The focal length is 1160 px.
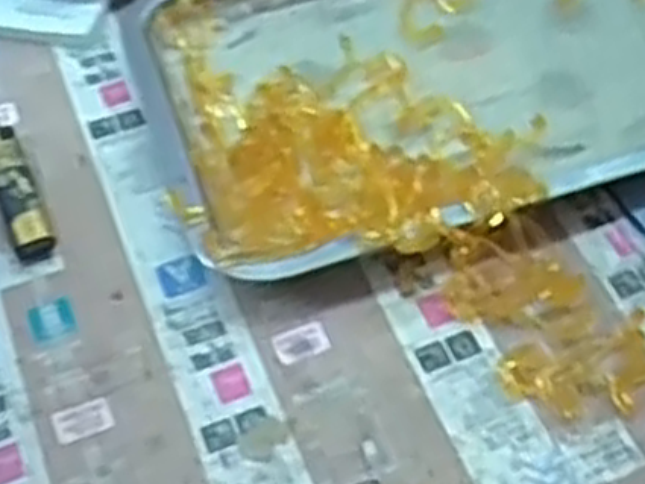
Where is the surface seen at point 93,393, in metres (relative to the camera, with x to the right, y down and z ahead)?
(-0.096, 0.064, 0.494)

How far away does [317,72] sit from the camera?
0.611m

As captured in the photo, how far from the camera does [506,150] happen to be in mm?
555

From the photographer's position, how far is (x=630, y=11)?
2.018 ft

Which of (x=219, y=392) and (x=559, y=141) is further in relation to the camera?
(x=559, y=141)

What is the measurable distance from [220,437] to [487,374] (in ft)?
0.375

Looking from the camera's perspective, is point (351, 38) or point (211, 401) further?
point (351, 38)

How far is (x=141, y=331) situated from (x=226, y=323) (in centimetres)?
3.7

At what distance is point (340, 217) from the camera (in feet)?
1.693

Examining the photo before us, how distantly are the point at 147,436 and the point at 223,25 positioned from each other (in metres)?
0.247

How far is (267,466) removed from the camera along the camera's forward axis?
0.468 m

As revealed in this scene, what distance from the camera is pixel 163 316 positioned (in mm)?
517

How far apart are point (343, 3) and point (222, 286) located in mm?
196

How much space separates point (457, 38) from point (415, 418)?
23.1cm

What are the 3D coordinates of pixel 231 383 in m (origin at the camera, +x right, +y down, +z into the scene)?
(-0.038, 0.059, 0.491)

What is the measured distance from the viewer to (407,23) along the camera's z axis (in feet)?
2.048

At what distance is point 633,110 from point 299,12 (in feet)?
0.623

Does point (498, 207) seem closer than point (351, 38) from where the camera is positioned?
Yes

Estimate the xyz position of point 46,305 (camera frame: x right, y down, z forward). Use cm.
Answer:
(-12.2, 2.8, 52.2)

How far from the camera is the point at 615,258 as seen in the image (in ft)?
1.716

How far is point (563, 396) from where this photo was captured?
47.9 centimetres
